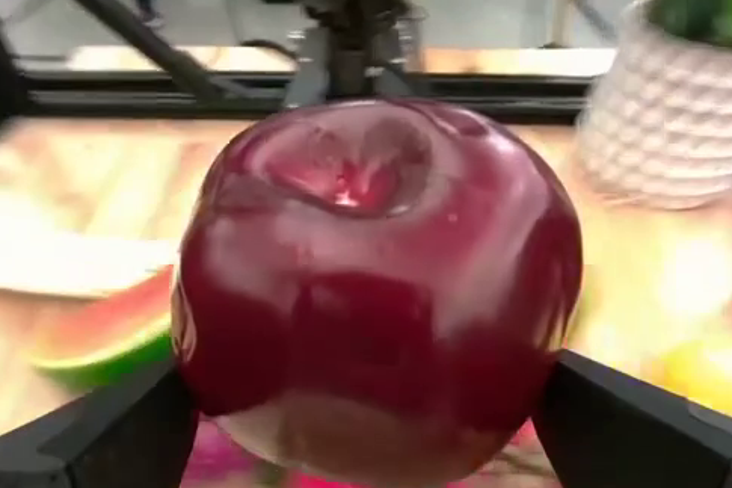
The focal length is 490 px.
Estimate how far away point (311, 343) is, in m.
0.074
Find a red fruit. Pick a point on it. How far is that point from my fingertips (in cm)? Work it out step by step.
Where the fingertips would meet: pixel (370, 356), depth ≈ 10.9 cm
Red fruit: pixel (378, 287), depth ≈ 7.1 cm
Forward = object depth - fingertip depth = 7.1 - 10.9 = -3.8 cm
Right of the fingertips ≈ -0.3 cm
Down from the fingertips ≈ -1.6 cm
Total distance = sqrt(forward^2 + right^2 + down^2) = sqrt((-3.8)^2 + (-0.3)^2 + (-1.6)^2) = 4.1 cm
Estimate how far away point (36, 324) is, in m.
0.327
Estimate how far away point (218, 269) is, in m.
0.077
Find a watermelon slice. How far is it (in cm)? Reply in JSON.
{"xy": [109, 337], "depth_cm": 27.4}
